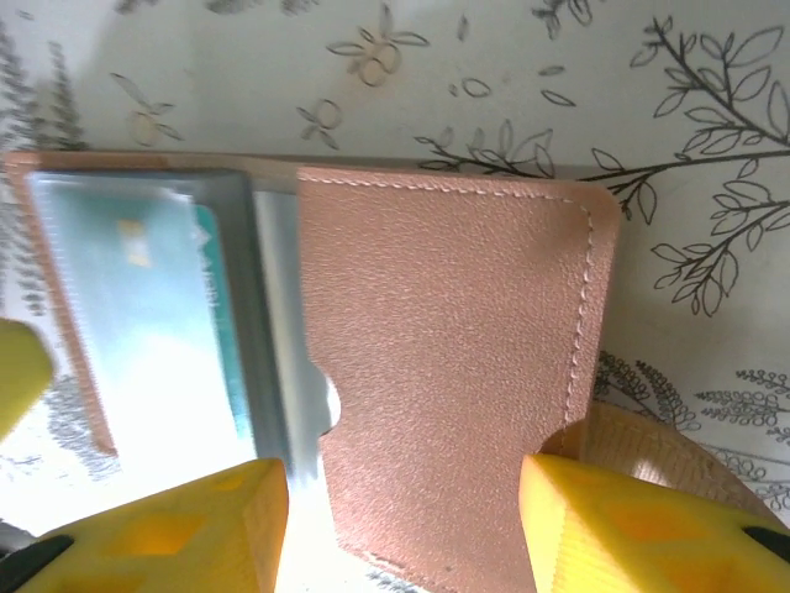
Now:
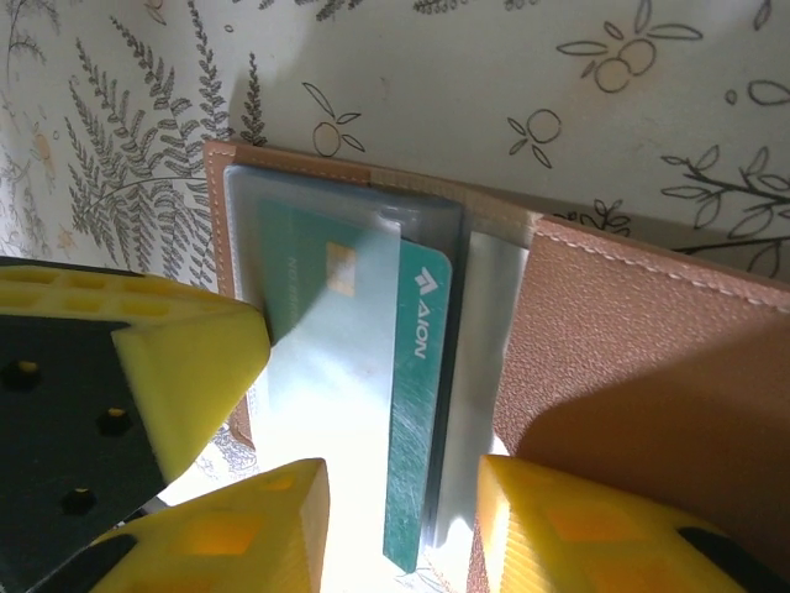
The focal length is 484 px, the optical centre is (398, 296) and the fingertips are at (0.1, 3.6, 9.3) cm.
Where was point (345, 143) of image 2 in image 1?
[160, 134]
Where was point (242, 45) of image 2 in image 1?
[44, 35]
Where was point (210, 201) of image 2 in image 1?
[22, 212]
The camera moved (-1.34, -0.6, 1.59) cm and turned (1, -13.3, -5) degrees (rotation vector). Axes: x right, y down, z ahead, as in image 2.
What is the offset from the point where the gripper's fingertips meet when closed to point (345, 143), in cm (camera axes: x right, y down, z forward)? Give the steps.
Same point in image 1: (160, 134)
Lens distortion: small
Without the rotation = (160, 134) rotated by (-1, 13.3, 5) degrees = (301, 142)
Shift in x = 301 - 345 = -44 px
Pixels from centre = 301 - 398 = -97 px
Depth = (focal length * move right - pixels from centre * move ahead) / shift = (484 * (-1.34) - (-97) * 1.59) / (-44) = (-648.56 - (-154.23)) / (-44) = -494.33 / (-44) = 11.2 cm
Right of the camera = (x - centre x) * depth / focal length = (345 - 398) * 11.2 / 484 = -1.2 cm
Down from the camera = (y - centre y) * depth / focal length = (143 - 296) * 11.2 / 484 = -3.5 cm
From the fingertips = (right, down, depth) - fingertips = (-1.2, -3.5, 11.2) - (0.1, 3.6, 9.3) = (-1.3, -7.1, 1.9) cm
Would closing now pinch that exact spot? no
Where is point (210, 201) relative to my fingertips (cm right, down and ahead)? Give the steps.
Same point in image 1: (22, 212)
Lens distortion: too large to triangulate
Depth ~ 14.7 cm
Right of the camera = (x - centre x) * depth / focal length = (210 - 398) * 14.7 / 484 = -5.7 cm
Down from the camera = (y - centre y) * depth / focal length = (201 - 296) * 14.7 / 484 = -2.9 cm
From the fingertips = (right, down, depth) - fingertips = (-5.7, -2.9, 14.7) - (0.1, 3.6, 9.3) = (-5.8, -6.5, 5.4) cm
Would closing now pinch that exact spot? no
